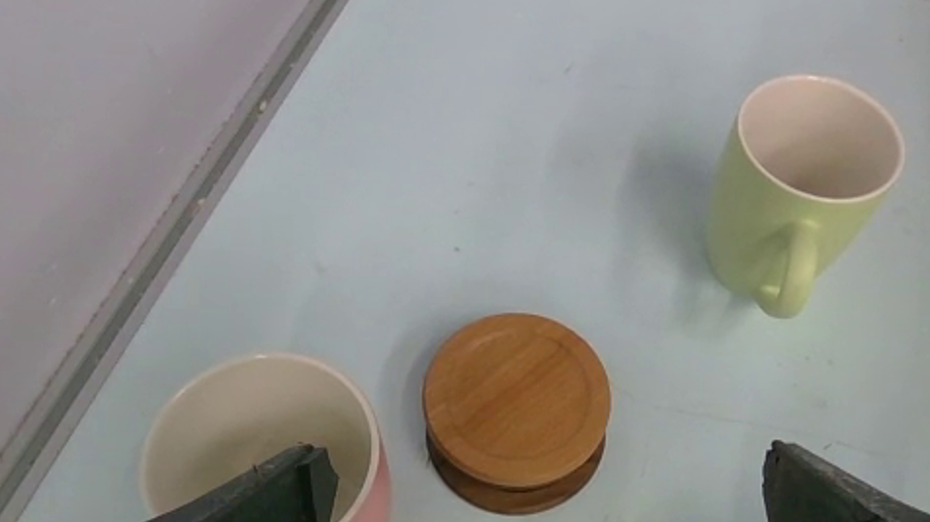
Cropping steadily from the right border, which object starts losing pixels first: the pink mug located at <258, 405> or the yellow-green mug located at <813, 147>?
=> The yellow-green mug
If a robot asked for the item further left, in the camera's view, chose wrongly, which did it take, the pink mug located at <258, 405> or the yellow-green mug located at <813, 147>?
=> The yellow-green mug
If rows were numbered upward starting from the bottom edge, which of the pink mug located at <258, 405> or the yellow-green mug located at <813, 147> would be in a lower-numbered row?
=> The pink mug
